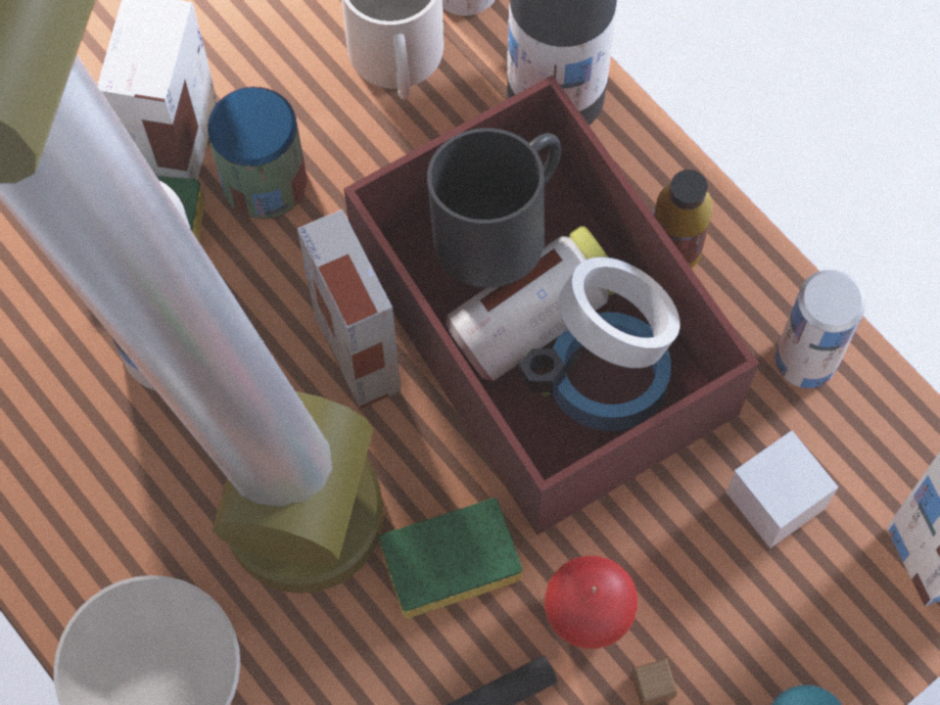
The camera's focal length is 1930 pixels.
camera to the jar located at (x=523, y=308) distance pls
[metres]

1.56 m.

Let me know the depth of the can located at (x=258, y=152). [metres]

1.58 m.

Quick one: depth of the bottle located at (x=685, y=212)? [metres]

1.57 m.

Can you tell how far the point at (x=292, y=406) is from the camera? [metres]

1.34 m.

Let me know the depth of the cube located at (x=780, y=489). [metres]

1.53 m.

